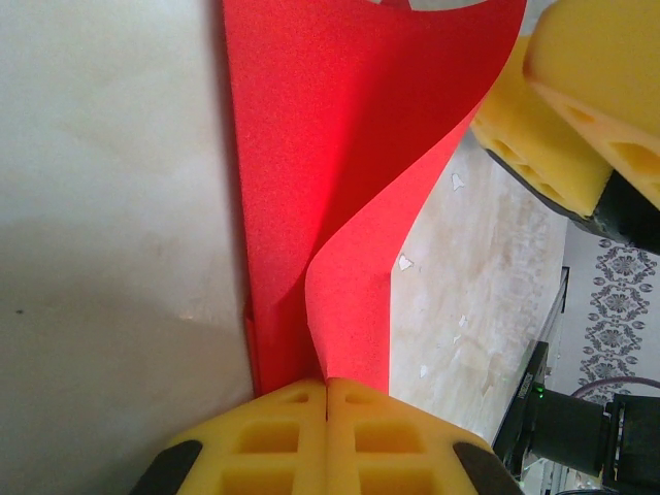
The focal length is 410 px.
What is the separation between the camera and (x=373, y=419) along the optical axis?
0.072 meters

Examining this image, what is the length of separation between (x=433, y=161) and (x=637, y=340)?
2.202 ft

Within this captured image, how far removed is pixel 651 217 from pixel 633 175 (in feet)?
0.197

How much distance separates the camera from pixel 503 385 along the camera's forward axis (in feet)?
1.038

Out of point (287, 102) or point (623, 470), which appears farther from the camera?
point (623, 470)

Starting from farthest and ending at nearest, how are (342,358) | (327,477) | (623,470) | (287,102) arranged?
1. (623,470)
2. (342,358)
3. (287,102)
4. (327,477)

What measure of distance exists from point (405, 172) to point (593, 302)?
0.651 meters

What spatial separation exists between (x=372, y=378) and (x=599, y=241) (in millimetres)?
610

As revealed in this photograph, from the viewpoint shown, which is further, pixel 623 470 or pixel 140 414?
pixel 623 470

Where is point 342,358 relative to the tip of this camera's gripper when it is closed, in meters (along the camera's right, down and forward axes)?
(0.004, -0.007, 0.009)

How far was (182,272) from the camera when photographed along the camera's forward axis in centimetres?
6.7

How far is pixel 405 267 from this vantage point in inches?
5.42

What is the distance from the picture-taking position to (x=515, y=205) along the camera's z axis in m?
0.262

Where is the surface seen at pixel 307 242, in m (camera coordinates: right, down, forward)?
(-0.003, -0.002, 0.085)

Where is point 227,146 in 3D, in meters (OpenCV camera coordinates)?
(-0.017, -0.018, 0.071)

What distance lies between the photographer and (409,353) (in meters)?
0.151

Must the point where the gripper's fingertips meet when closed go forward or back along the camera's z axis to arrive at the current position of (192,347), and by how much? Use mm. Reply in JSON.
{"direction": "back", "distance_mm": 23}

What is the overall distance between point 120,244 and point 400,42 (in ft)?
0.255

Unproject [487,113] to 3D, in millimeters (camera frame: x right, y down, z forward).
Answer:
(47, -39, 115)

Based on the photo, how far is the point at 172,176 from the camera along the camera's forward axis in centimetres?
6.3

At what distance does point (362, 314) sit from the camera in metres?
0.107

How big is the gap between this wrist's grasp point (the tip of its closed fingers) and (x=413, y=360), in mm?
70

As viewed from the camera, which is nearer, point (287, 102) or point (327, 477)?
point (327, 477)

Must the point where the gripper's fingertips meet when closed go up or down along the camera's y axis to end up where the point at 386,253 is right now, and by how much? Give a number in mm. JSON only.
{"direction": "up", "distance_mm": 34}

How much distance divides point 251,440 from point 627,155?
90mm

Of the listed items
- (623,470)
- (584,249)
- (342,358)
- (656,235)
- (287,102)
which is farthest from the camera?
(584,249)

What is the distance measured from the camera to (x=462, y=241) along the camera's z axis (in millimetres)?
184
